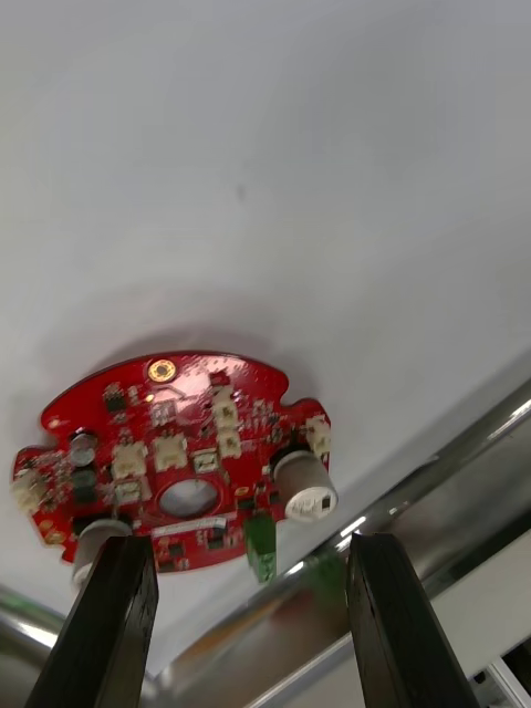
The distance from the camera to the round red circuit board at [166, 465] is 11.6 cm.
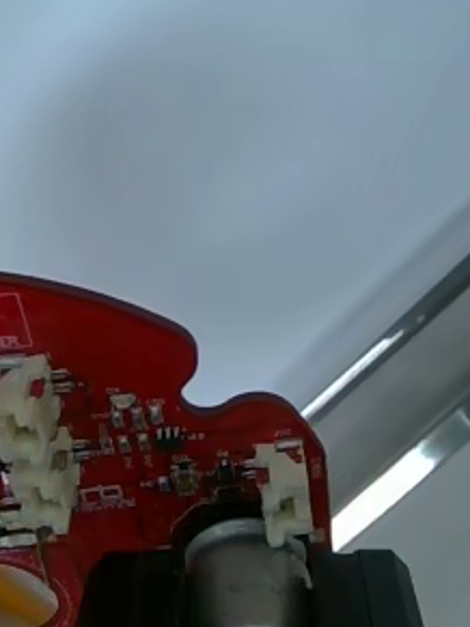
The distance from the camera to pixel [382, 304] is 22.3 cm.
